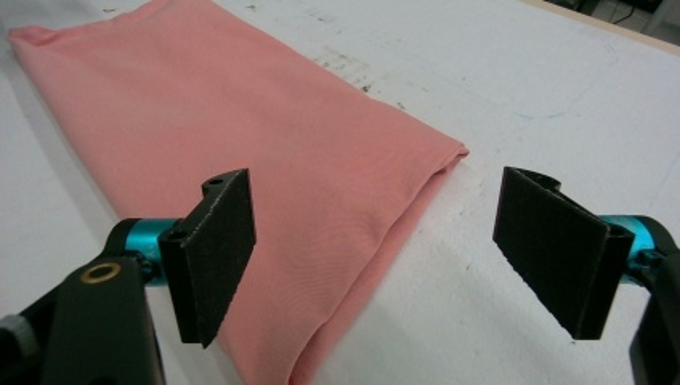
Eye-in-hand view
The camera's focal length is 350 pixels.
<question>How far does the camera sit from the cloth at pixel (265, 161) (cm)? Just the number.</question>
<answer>20.8</answer>
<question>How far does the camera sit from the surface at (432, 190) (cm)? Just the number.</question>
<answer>20.2</answer>
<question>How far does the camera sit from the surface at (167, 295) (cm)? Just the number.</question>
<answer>14.9</answer>
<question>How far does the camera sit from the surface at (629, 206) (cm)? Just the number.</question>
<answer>20.0</answer>
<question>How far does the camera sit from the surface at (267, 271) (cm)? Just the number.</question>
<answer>16.0</answer>
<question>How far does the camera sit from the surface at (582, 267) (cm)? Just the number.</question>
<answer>7.5</answer>
